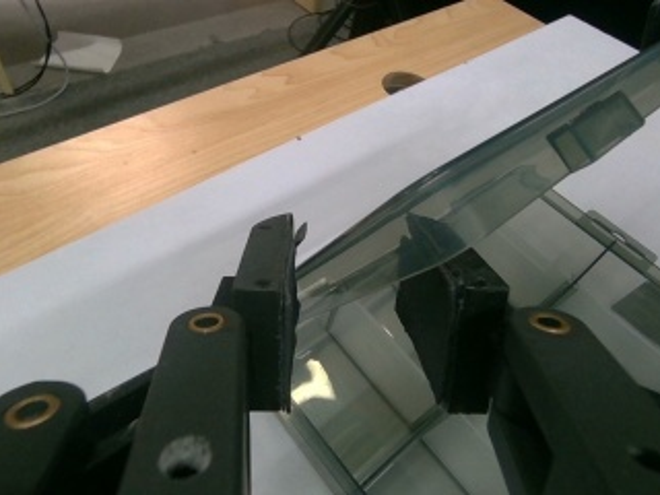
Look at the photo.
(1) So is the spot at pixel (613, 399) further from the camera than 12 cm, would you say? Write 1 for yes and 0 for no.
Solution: 0
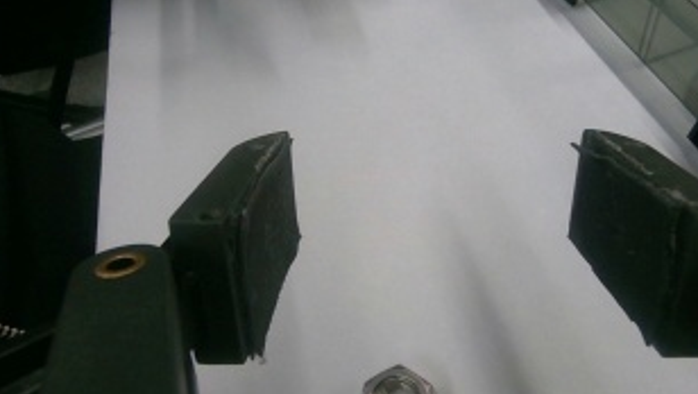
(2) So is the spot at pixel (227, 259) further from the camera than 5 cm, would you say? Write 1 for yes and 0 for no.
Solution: 1
